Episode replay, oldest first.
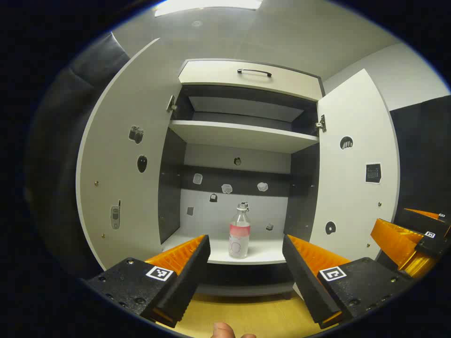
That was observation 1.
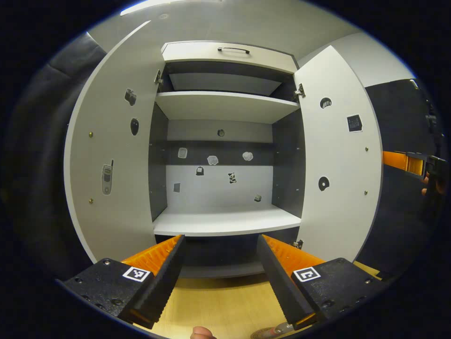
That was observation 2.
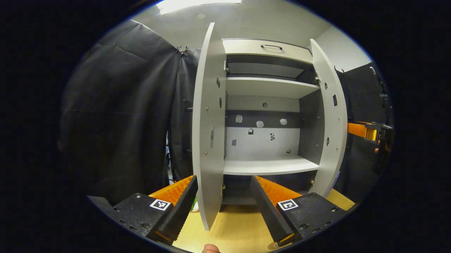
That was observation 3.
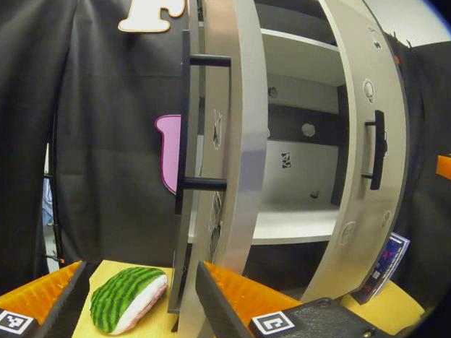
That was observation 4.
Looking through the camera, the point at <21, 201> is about 412 mm away.
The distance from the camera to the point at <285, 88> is 649 mm.
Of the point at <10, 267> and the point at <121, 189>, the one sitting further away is the point at <121, 189>.
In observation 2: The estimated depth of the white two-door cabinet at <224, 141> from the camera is 631 mm.
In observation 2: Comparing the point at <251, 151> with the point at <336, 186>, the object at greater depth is the point at <251, 151>.
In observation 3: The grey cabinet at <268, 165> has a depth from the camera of 501 mm.
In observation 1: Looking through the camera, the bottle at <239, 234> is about 368 mm away.
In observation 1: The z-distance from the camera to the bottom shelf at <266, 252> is 410 mm.
